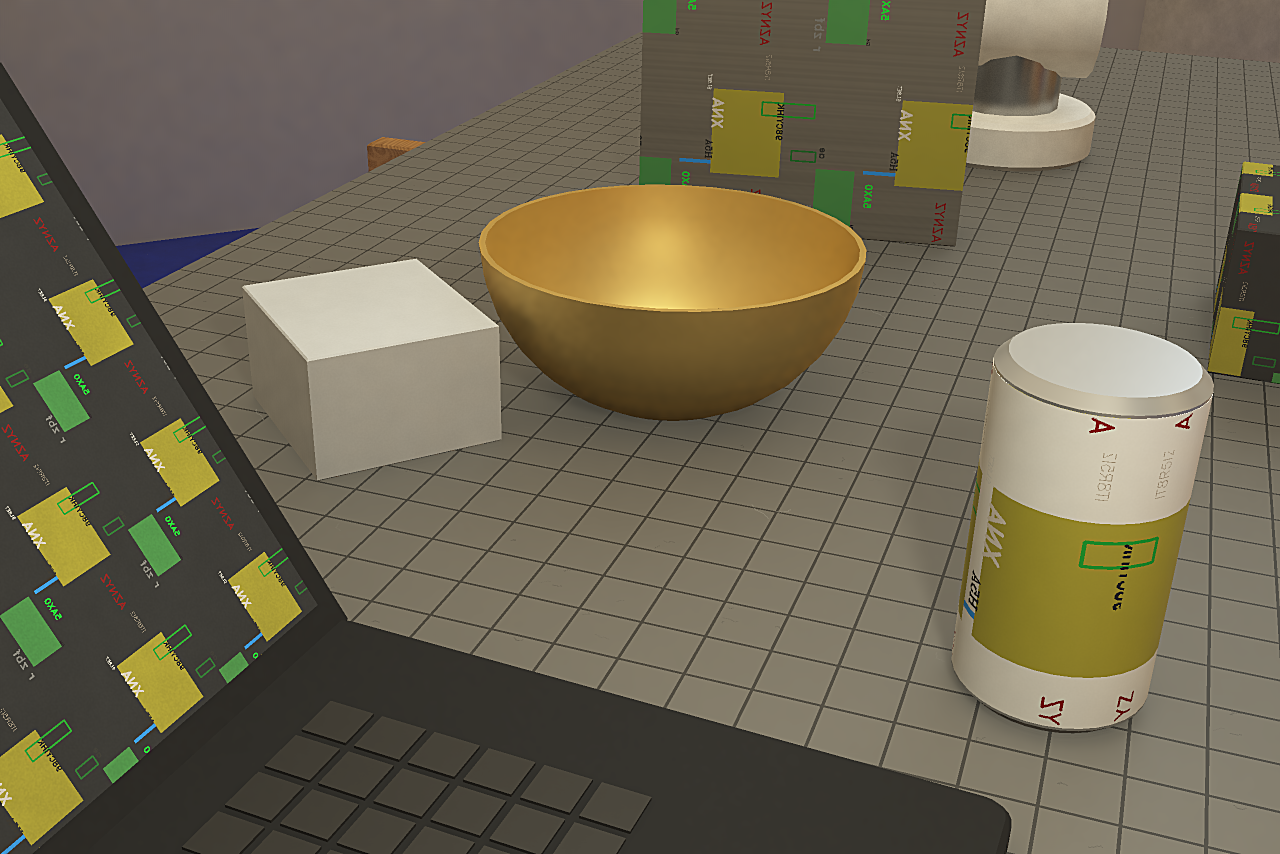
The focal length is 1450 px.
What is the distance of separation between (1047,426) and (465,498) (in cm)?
26.6

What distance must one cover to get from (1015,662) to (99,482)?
29.4 cm

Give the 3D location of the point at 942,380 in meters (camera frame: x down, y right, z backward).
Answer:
(-0.023, 0.153, -0.730)

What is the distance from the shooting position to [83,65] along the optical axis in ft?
10.281

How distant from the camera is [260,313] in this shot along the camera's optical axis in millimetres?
648

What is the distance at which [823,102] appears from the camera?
2.926 ft

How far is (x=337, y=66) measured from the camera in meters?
3.391

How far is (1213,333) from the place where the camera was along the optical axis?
0.762 m

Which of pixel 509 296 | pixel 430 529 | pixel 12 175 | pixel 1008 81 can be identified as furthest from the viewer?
pixel 1008 81

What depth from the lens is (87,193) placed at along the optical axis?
10.647 ft

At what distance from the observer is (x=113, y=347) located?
46.4cm

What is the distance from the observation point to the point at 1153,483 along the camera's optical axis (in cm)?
43.2

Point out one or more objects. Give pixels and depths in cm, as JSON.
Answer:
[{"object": "bowl", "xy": [671, 271], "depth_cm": 76.8}]

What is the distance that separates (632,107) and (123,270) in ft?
2.609

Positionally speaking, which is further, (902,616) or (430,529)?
(430,529)

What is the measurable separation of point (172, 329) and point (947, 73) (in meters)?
0.474

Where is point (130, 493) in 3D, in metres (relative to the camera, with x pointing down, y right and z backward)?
(0.021, -0.159, -0.451)

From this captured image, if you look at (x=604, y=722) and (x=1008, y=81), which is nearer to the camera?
(x=604, y=722)
